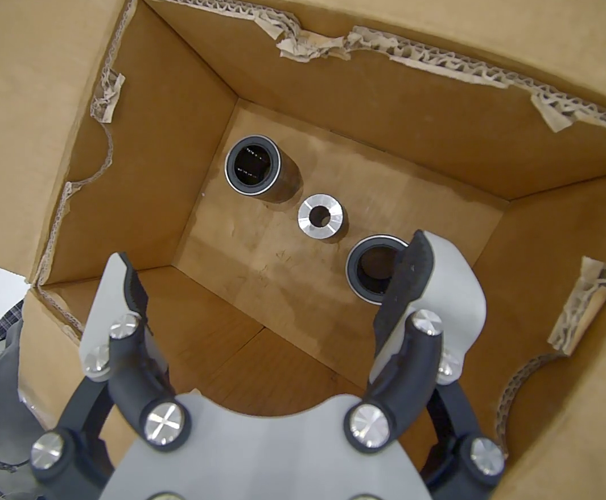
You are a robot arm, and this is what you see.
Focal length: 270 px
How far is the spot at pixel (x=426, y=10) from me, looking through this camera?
105 mm
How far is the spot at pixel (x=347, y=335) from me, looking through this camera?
280 mm
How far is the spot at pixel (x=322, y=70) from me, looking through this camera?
158 mm
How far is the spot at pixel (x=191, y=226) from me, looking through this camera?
316 mm
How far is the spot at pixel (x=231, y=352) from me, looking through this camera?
232 mm
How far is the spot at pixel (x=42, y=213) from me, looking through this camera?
171 mm
